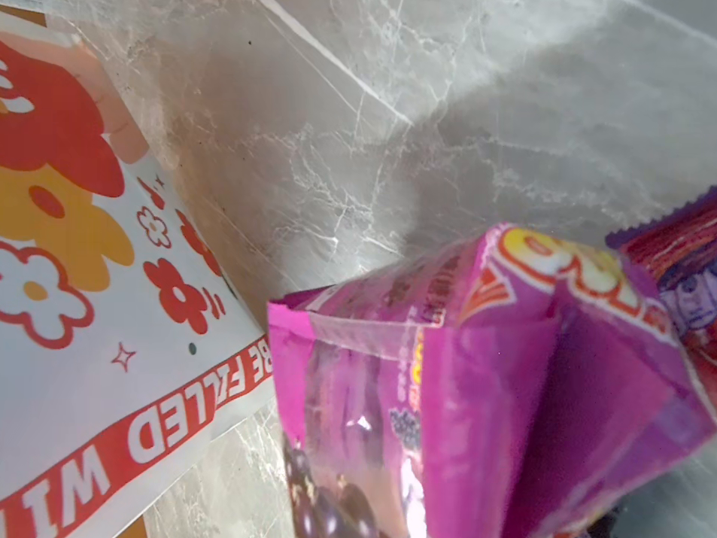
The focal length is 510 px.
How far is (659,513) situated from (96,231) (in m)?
0.211

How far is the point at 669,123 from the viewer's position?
12.8cm

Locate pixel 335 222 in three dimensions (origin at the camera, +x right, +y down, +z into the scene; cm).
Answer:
(-0.8, -2.0, 25.1)

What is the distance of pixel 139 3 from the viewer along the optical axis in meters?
0.409

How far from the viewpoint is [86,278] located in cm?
18.6

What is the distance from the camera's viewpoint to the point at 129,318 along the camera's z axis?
0.193 meters

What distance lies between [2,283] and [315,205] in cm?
13.2

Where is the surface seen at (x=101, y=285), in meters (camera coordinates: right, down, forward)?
(-0.084, 0.006, 0.191)

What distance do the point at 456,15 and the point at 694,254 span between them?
0.384 ft

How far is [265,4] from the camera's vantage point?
0.919 feet

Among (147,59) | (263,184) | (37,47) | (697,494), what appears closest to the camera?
(697,494)

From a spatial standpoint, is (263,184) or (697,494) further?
(263,184)

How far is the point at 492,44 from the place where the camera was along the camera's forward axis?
0.562 ft

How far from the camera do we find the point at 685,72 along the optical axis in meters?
0.124

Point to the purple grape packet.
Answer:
[405, 417]

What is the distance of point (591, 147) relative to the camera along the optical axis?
0.478 feet

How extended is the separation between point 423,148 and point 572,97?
0.212 ft
